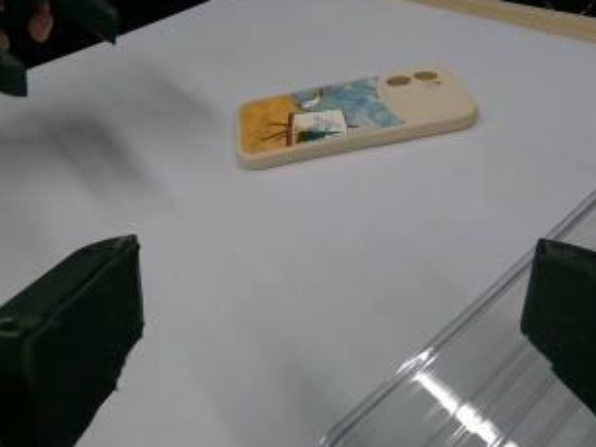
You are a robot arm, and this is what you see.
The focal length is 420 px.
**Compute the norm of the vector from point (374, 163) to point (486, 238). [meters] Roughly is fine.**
0.08 m.

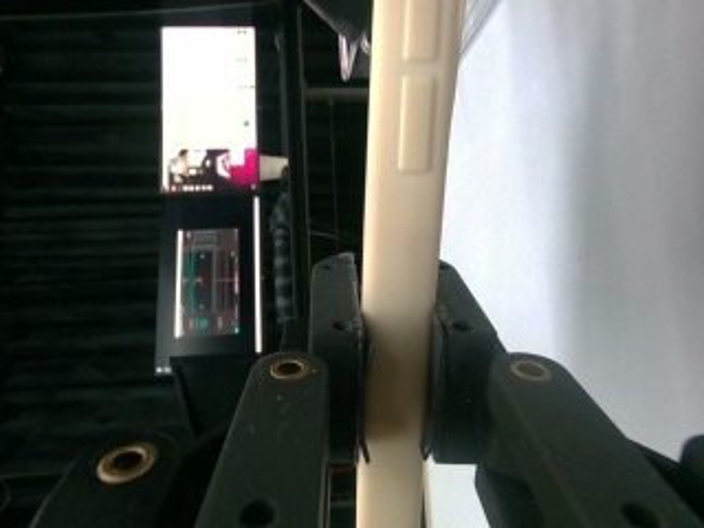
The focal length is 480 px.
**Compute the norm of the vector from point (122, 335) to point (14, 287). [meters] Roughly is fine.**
0.50 m.

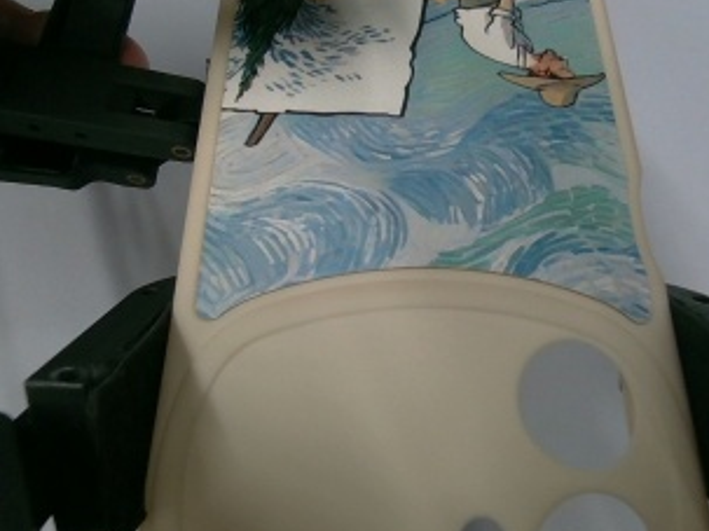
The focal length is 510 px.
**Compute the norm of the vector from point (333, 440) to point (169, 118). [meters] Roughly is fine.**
0.08 m.

